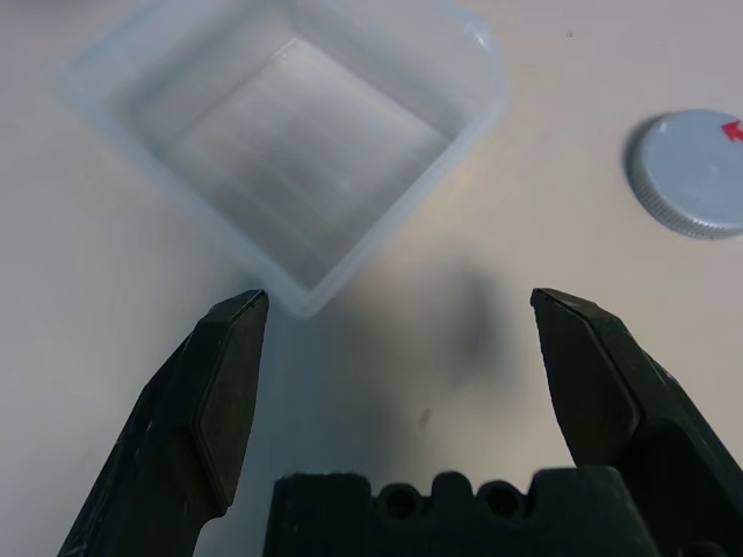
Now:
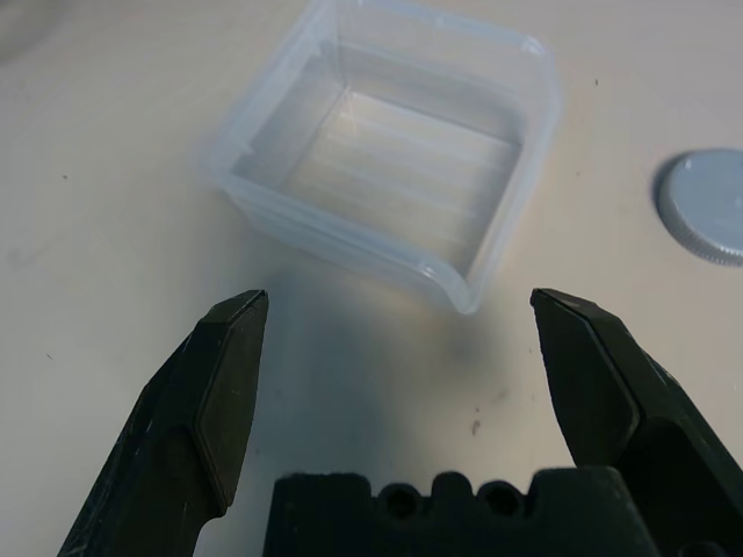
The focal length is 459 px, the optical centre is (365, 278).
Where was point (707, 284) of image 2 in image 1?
[678, 261]
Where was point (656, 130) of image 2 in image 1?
[630, 89]
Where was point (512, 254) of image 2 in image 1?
[470, 227]
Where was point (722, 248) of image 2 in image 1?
[695, 220]
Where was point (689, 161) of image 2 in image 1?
[664, 125]
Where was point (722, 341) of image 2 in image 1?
[691, 323]
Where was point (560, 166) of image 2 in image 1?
[525, 128]
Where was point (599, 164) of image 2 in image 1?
[568, 126]
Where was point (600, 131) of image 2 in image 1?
[570, 90]
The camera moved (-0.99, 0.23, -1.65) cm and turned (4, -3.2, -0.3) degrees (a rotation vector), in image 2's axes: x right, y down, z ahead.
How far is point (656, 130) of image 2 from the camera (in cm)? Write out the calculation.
In image 1: (630, 89)
Lens distortion: small
Without the rotation = (630, 89) rotated by (-4, 3.2, 0.3) degrees = (659, 121)
Shift in y = 121 - 130 = -9 px, too small to triangulate
Estimated depth ≈ 16.7 cm
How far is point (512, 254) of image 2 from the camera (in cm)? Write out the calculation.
In image 1: (470, 227)
Lens distortion: small
Without the rotation = (470, 227) rotated by (-4, 3.2, 0.3) degrees = (497, 259)
Shift in x = 497 - 512 = -15 px
Pixels from centre = 497 - 365 = 132 px
Depth = (focal length · move right - pixels from centre · move ahead) / shift = (459 · (-0.99) - 132 · (-1.65)) / (-15) = (-454.41 - (-217.8)) / (-15) = -236.61 / (-15) = 15.8 cm
